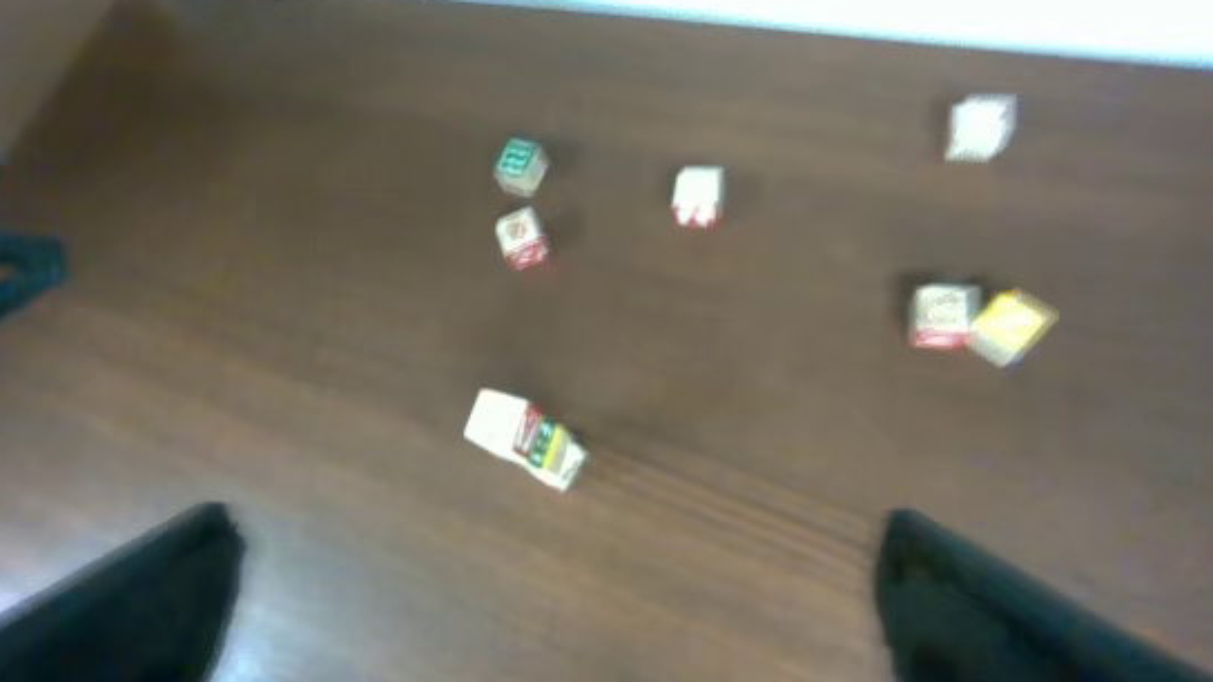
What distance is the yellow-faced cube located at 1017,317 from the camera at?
44.9 cm.
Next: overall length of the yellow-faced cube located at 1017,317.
4.7 cm.
